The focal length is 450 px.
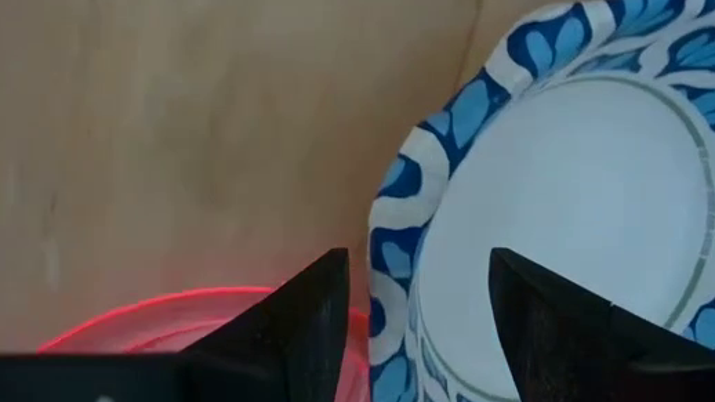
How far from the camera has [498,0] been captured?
13.7 centimetres

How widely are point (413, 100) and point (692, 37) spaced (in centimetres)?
8.2

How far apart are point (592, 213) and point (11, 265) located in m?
0.183

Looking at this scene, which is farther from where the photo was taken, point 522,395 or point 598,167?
point 598,167

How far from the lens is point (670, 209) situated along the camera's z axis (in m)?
0.165

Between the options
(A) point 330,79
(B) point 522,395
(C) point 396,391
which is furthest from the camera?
(A) point 330,79

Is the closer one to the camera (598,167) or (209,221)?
(209,221)

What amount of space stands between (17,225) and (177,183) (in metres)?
0.040

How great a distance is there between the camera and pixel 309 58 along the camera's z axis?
12.7cm

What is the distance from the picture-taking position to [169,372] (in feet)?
0.116

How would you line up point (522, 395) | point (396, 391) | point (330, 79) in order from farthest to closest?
point (330, 79), point (396, 391), point (522, 395)

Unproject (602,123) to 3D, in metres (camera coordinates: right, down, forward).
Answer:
(0.087, -0.028, 0.153)

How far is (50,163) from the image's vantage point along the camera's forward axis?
11.8cm

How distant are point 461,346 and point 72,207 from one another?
128 millimetres

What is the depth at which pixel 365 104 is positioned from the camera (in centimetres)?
13.4

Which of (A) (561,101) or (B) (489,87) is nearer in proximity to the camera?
(B) (489,87)

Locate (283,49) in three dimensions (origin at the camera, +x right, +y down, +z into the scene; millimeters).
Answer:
(-20, -42, 125)

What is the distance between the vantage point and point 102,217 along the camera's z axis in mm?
124

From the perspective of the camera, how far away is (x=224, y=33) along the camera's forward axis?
120 millimetres

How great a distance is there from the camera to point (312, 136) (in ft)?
0.436

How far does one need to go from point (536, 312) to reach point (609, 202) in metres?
0.106

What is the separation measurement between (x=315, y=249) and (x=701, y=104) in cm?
14.1

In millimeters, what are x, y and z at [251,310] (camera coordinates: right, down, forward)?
(-17, 17, 73)
